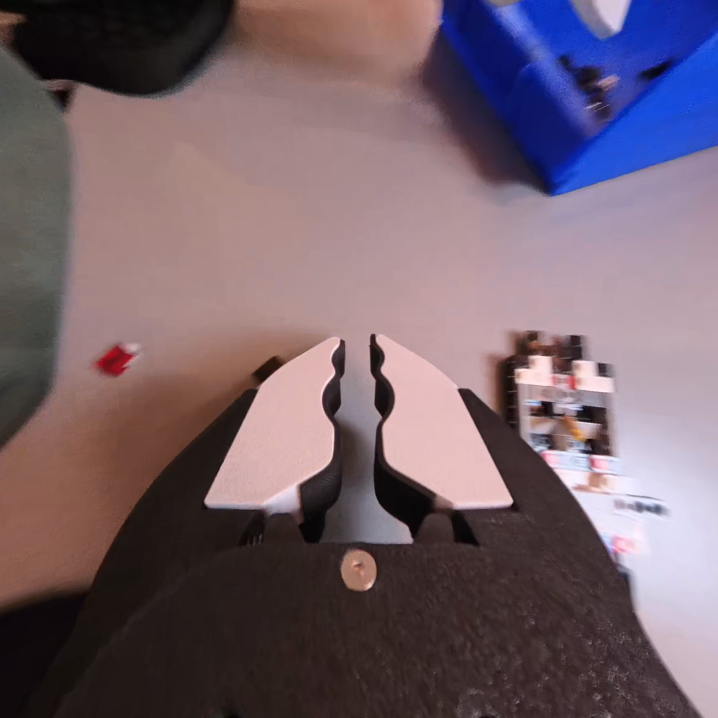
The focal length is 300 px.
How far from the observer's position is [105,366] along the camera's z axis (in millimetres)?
159

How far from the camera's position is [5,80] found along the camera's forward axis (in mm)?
174

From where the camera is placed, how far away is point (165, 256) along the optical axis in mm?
186

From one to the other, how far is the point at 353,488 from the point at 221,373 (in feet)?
0.312

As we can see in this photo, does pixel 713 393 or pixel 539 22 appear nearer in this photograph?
pixel 713 393

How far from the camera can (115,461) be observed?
15.5 cm

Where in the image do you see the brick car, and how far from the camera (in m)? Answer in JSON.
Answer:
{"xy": [563, 419], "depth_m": 0.149}

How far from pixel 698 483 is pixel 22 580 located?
1.106 feet

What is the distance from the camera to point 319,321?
17.8cm

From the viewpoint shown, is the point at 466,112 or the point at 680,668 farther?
the point at 466,112

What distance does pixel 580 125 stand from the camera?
156 millimetres

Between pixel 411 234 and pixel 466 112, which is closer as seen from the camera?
pixel 411 234

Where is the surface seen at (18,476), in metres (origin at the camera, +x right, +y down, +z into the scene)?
(-0.171, 0.059, 0.152)

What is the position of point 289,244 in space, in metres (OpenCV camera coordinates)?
(-0.044, -0.073, 0.191)

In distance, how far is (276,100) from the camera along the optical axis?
22.2 cm

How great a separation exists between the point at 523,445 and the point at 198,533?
0.076 m

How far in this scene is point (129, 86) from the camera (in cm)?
21.3

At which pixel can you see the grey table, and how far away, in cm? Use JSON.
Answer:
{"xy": [272, 233], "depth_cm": 19.2}

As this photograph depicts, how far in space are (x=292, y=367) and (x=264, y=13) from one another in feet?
1.060
